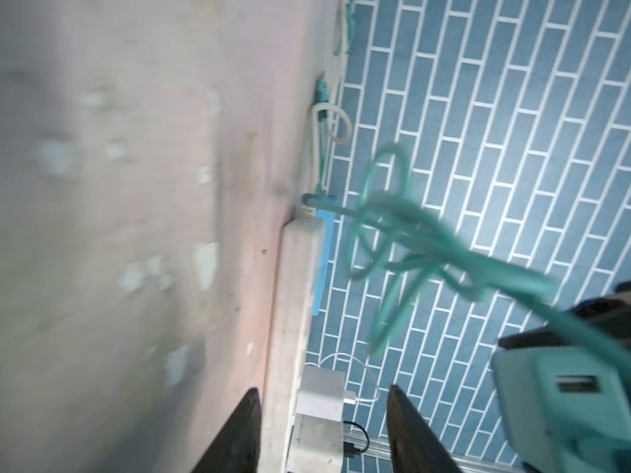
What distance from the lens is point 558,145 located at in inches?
19.68

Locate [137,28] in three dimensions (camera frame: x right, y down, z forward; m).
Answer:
(-0.035, -0.038, 0.054)

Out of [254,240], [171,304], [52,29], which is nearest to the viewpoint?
[52,29]

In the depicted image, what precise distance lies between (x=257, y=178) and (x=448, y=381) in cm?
72.4

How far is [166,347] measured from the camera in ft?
0.264

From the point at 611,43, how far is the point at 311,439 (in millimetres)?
733

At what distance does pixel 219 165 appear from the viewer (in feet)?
0.316

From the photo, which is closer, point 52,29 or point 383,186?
point 52,29

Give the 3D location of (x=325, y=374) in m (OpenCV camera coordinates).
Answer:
(0.012, 0.156, 0.317)

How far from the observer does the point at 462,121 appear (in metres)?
0.510

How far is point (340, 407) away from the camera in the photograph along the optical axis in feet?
0.930

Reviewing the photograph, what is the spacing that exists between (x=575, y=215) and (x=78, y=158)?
2.418 feet

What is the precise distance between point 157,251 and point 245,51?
0.078 metres

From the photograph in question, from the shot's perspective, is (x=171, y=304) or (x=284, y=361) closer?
(x=171, y=304)

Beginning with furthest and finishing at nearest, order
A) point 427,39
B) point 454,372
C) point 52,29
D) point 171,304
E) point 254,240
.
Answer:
point 454,372 > point 427,39 > point 254,240 > point 171,304 > point 52,29

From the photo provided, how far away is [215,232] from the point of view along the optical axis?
10.2cm

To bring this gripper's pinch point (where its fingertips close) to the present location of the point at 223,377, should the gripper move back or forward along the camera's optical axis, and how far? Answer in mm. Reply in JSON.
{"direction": "forward", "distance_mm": 45}

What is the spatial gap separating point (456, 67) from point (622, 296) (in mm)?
482

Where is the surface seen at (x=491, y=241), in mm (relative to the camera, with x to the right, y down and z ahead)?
(374, 10, 559)

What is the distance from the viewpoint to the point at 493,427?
67.0 cm

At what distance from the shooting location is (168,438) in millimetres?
90

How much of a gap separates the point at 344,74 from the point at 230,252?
501 millimetres

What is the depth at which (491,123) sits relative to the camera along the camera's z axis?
505mm

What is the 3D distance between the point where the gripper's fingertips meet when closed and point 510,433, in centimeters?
9.5

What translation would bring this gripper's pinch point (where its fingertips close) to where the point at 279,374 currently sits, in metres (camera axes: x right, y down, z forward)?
(-0.036, 0.068, 0.154)

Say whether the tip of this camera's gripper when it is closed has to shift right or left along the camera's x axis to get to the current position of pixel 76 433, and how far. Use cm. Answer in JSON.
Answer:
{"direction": "left", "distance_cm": 5.0}

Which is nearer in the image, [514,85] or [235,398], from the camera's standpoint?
[235,398]
